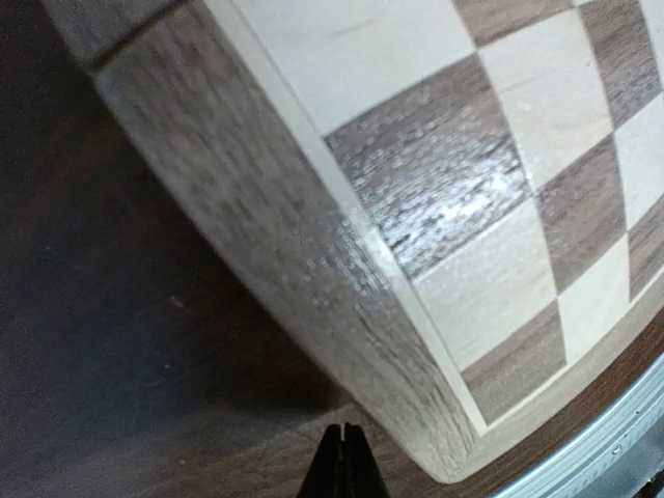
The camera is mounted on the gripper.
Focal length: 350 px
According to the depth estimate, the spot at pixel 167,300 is 79mm from the camera.
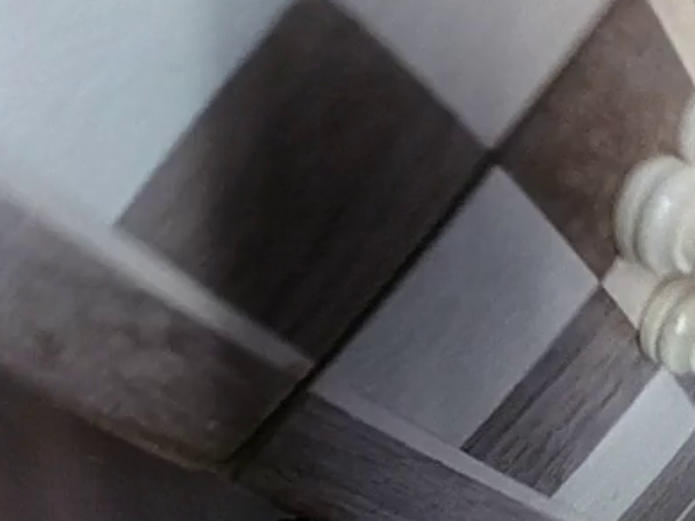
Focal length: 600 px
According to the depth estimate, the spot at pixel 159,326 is 69mm from the camera.
